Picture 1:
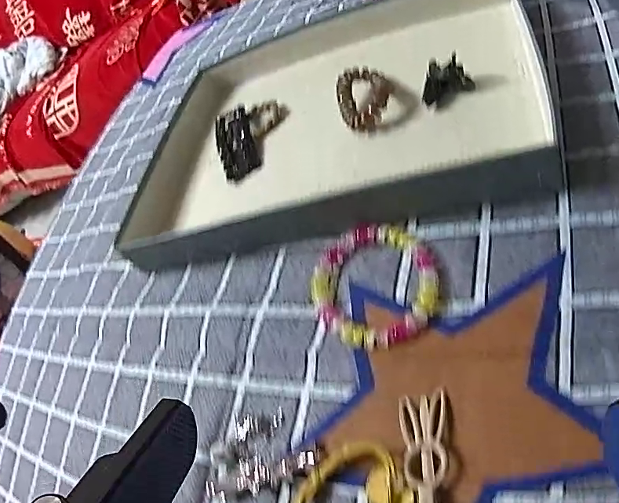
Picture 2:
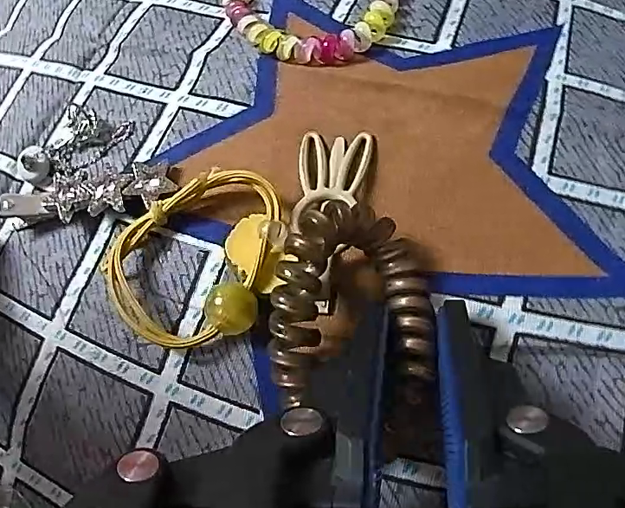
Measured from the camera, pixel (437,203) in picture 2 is 14.4cm away.
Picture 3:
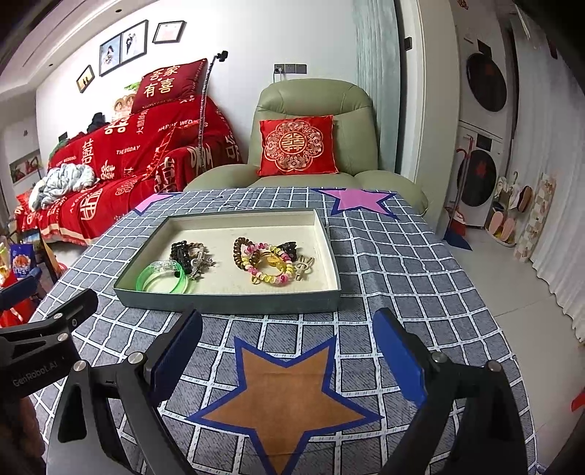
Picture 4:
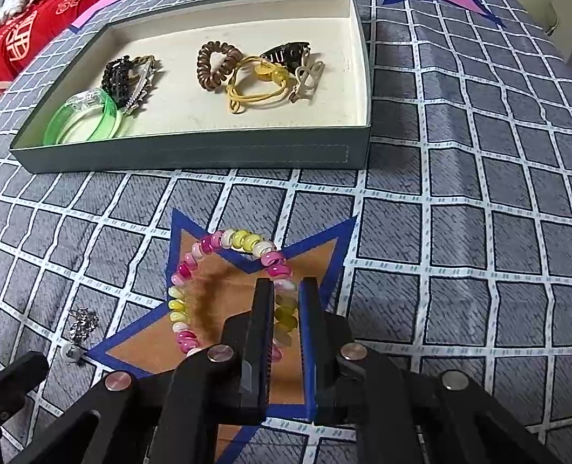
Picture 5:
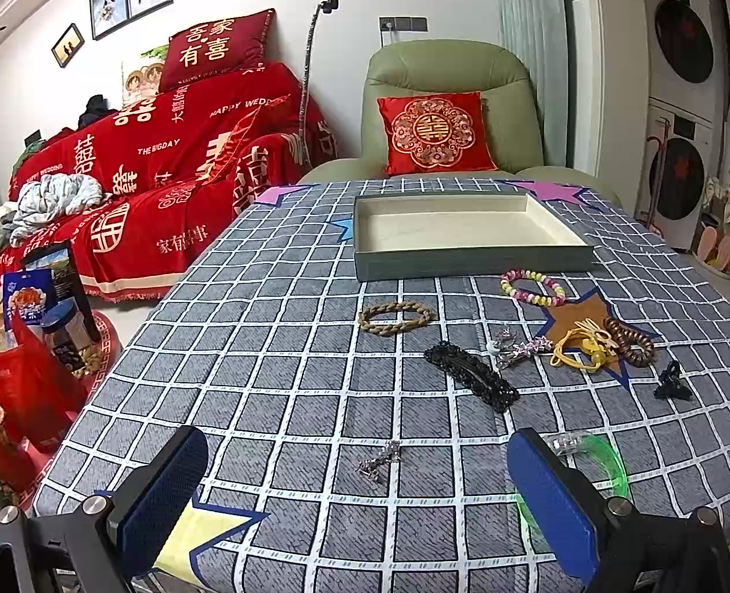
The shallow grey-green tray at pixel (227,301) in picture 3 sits 23.6cm from the camera.
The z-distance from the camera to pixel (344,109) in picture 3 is 114.3cm.
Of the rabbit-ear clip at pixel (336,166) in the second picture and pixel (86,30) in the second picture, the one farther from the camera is pixel (86,30) in the second picture.
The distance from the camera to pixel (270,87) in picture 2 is 16.8cm.
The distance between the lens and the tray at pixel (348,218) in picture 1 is 25.7cm.
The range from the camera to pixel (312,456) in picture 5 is 21.4cm.
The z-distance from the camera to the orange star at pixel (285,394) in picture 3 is 17.2cm.
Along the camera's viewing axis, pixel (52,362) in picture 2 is 14.2cm out.
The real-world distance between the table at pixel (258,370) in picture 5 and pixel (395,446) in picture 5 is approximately 13.5cm.
